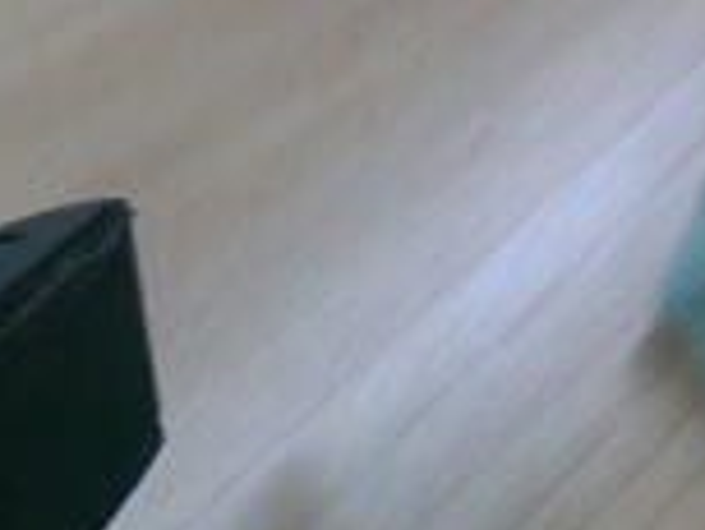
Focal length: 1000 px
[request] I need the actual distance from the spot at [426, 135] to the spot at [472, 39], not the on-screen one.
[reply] 2.0 cm.
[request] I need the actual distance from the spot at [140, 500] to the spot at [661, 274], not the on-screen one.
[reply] 7.8 cm.
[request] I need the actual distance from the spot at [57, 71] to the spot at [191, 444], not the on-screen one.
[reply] 6.4 cm.
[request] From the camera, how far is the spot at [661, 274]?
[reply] 14.3 cm.
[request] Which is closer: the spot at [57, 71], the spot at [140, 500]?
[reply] The spot at [140, 500].
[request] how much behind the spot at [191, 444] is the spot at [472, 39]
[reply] 2.2 cm.
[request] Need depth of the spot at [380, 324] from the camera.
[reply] 14.4 cm.
